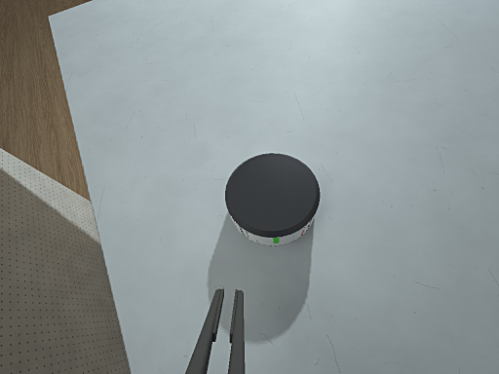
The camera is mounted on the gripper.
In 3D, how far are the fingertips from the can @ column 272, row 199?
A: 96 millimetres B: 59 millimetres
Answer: A
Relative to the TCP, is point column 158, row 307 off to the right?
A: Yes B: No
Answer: B
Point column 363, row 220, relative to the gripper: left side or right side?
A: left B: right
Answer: B
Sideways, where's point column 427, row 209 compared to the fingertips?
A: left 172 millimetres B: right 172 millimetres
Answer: B
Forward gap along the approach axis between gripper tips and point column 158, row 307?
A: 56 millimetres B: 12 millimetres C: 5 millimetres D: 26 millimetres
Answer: A
